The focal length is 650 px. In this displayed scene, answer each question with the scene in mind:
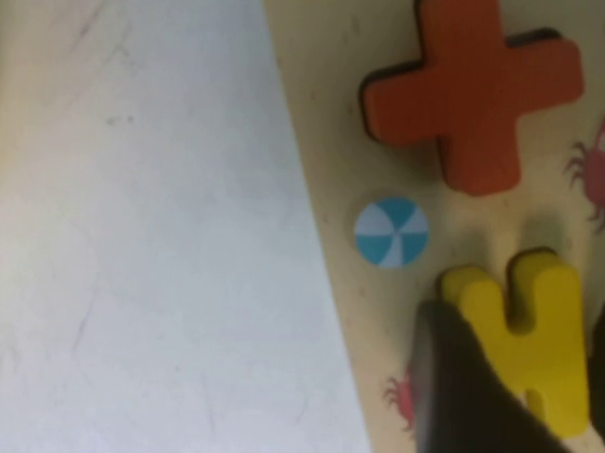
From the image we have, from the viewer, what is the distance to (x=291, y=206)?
0.396 feet

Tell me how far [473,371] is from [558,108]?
0.169ft

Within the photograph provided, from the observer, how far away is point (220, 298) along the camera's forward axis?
123mm

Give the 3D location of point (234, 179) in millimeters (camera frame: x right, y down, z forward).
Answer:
(-13, -9, 118)

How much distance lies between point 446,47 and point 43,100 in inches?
2.69

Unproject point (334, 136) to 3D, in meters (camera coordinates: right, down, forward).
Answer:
(0.006, -0.016, 0.114)

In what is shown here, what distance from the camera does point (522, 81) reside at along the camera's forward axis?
0.106m

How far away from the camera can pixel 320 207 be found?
0.118 metres

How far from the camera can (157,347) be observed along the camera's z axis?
12.4cm

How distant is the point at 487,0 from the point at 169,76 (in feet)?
0.176

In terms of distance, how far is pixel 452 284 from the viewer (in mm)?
117

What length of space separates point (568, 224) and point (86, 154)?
0.286ft

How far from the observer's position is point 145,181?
0.384 ft

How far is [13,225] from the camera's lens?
0.382 ft

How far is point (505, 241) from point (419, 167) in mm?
21

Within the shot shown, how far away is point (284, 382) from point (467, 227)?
0.152 feet

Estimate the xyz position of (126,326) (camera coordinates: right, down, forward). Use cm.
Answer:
(-3.3, 1.9, 12.3)

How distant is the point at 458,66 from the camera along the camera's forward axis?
105 millimetres
